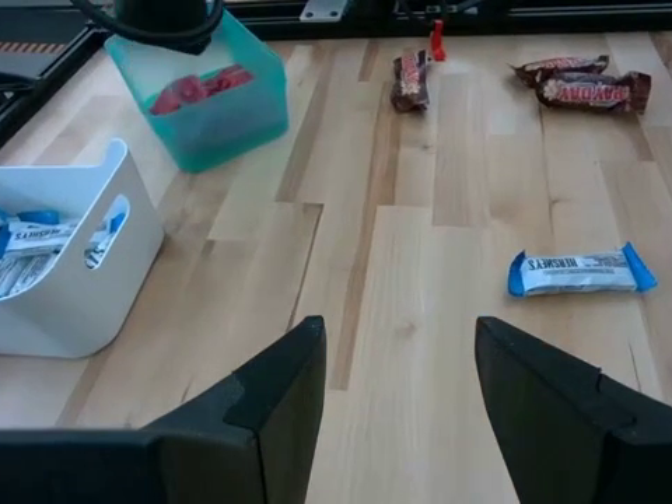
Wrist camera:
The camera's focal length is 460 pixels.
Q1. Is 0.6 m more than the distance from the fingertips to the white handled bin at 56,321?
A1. yes

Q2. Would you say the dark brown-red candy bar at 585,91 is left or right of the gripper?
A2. I'm going with right.

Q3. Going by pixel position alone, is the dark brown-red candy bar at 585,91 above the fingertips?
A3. Yes.

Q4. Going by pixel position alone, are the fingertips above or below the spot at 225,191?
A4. In the picture, the fingertips are below the spot at 225,191.

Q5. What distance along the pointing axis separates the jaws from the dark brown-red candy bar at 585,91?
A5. It's 0.332 m.

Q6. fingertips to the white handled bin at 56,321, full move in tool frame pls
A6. Shift 0.189 m left, 0.070 m down and 0.137 m forward.

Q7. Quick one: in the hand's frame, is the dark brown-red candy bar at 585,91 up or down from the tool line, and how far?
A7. Move 0.056 m up.

